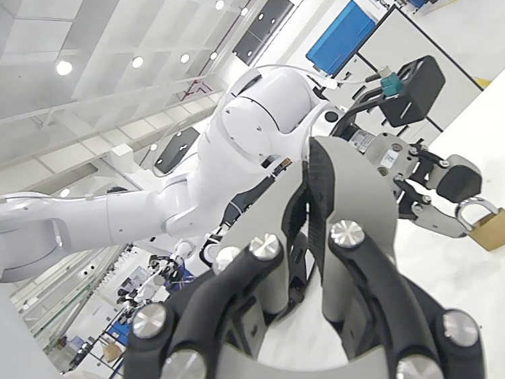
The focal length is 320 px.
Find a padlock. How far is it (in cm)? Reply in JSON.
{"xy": [491, 232], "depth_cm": 31.0}
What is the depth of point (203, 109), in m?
6.24
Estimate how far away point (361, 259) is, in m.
0.08
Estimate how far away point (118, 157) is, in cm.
532.4
